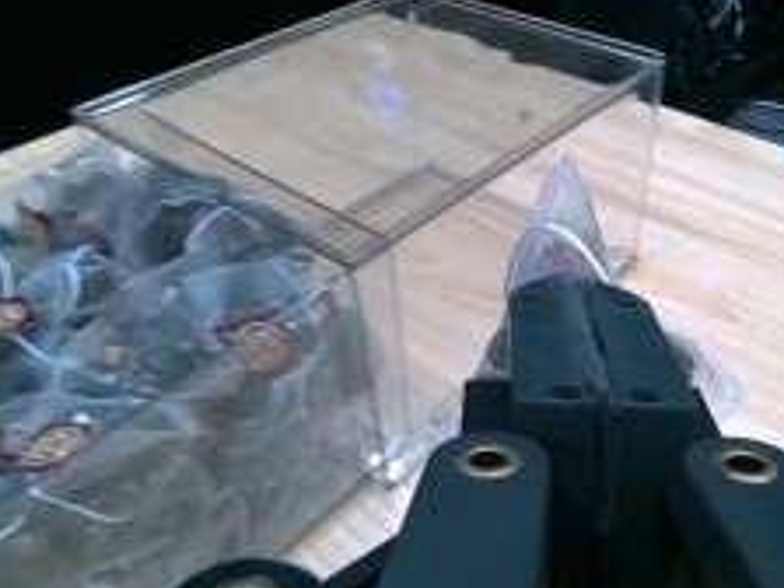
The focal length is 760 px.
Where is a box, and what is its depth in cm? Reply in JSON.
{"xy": [369, 134], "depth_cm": 42.1}
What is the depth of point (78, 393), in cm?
21.2
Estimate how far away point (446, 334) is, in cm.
27.8
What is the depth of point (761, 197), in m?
0.451
